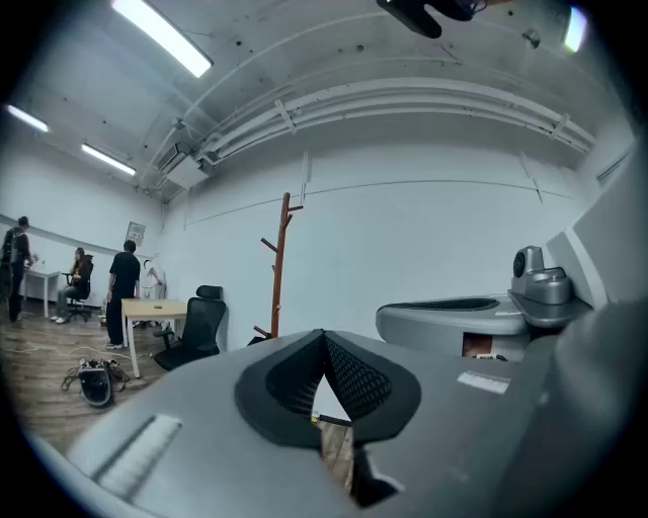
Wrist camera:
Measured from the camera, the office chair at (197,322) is 136 cm away.
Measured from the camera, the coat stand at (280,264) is 69 cm away.
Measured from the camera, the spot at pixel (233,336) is 148 cm away.
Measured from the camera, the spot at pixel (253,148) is 208 cm away.
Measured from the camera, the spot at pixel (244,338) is 143 cm away.
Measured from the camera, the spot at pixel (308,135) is 171 cm away.
